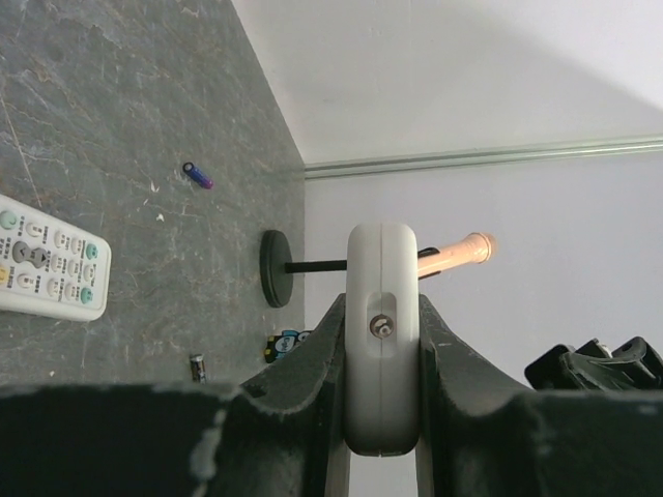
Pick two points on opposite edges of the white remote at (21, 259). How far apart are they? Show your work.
Physical size ≈ 4.8 cm
Edges: (13, 310), (30, 207)
Size in pixels = √((30 - 13)² + (310 - 207)²) = 104 px
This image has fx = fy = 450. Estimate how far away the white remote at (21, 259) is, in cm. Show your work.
Distance from the camera = focal length · physical size / size in pixels = 450 · 4.8 / 104 = 20.8 cm
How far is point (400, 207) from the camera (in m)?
0.982
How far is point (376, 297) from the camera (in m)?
0.099
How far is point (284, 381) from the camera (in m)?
0.082
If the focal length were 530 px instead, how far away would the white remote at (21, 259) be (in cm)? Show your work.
Distance from the camera = focal length · physical size / size in pixels = 530 · 4.8 / 104 = 24.5 cm
